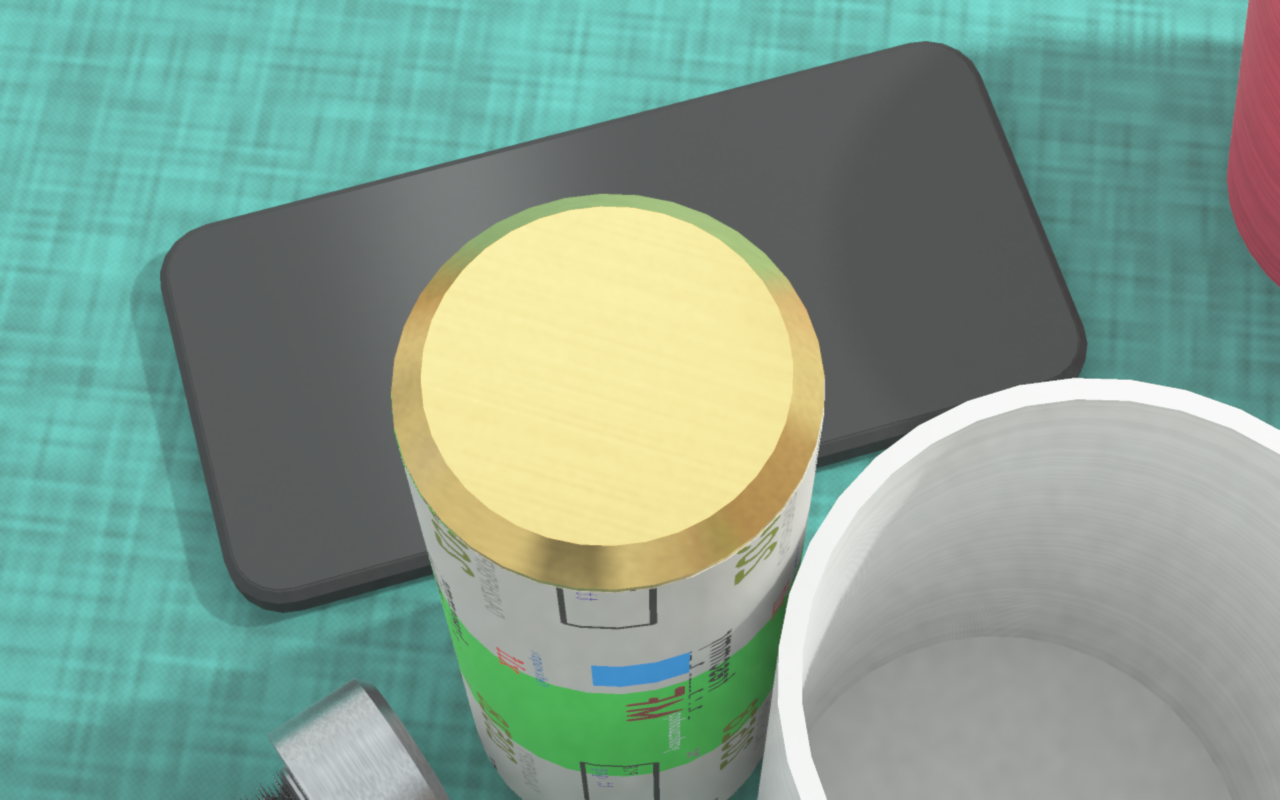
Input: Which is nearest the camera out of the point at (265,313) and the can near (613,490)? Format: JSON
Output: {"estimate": "can near (613,490)"}
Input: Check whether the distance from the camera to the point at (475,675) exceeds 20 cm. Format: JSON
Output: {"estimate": true}
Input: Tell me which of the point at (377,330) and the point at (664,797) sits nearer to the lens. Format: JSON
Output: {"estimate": "point at (664,797)"}
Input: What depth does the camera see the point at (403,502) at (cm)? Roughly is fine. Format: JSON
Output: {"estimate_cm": 41}
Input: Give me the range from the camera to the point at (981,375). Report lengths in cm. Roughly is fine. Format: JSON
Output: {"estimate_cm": 42}
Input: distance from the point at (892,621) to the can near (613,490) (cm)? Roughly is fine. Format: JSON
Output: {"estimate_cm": 11}
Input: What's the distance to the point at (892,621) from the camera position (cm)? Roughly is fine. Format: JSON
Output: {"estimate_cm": 38}
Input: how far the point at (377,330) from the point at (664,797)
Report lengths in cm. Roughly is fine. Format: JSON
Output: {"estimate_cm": 11}
